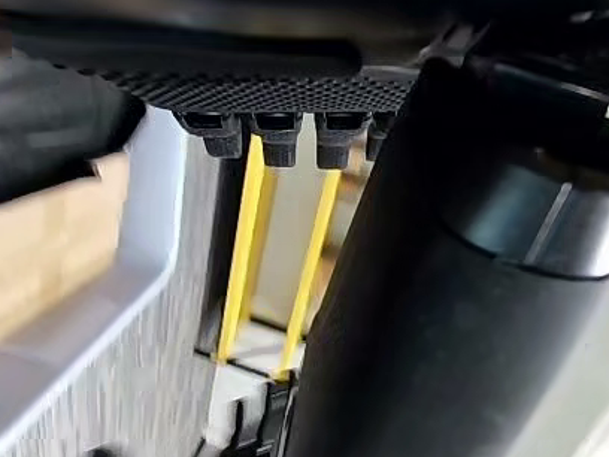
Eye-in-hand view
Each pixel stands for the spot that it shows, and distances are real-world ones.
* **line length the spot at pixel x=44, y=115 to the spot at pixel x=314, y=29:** 49.6 cm.
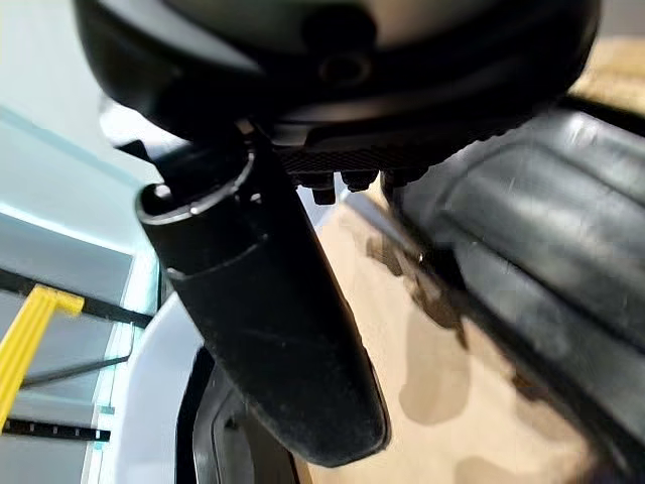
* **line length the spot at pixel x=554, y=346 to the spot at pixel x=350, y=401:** 11.7 cm.
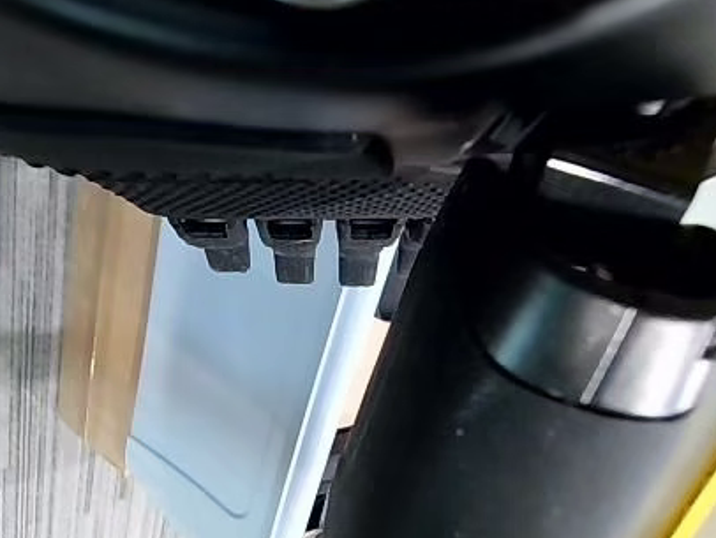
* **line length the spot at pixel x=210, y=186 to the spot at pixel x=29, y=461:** 82.5 cm.
